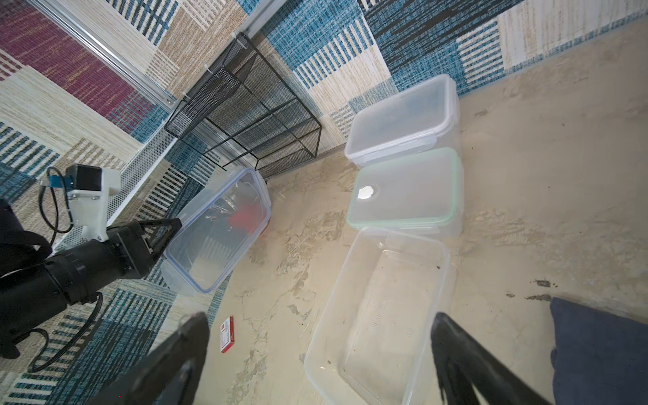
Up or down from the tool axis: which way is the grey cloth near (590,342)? down
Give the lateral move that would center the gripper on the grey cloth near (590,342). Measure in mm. 268 mm right
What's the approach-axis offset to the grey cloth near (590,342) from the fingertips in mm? around 84 mm
